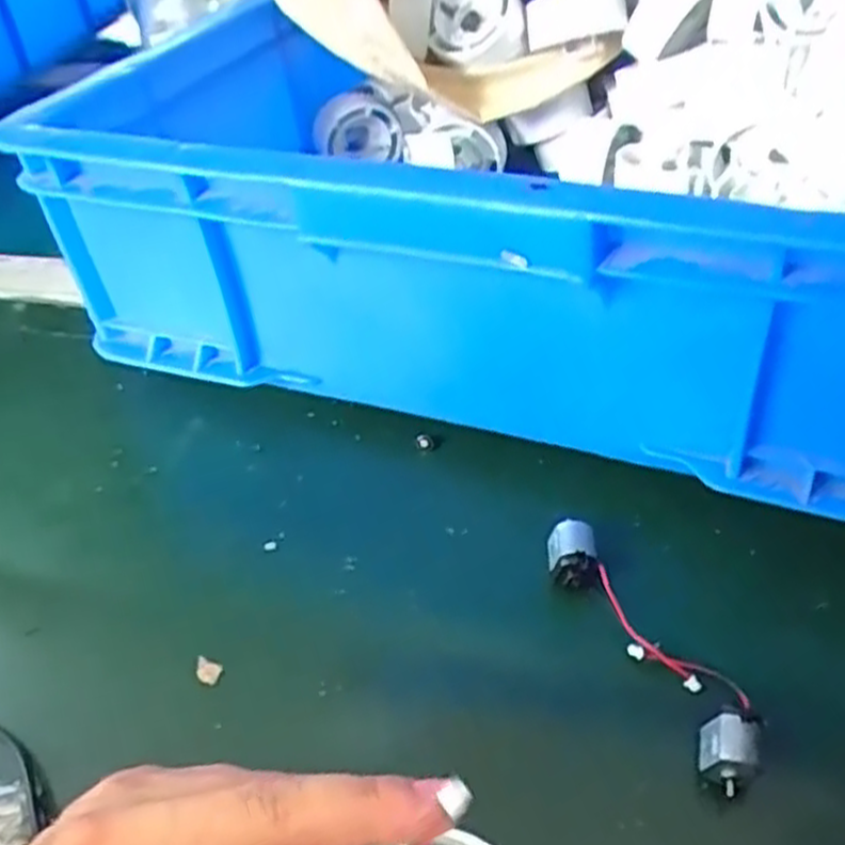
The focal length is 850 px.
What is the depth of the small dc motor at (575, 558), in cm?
33.3
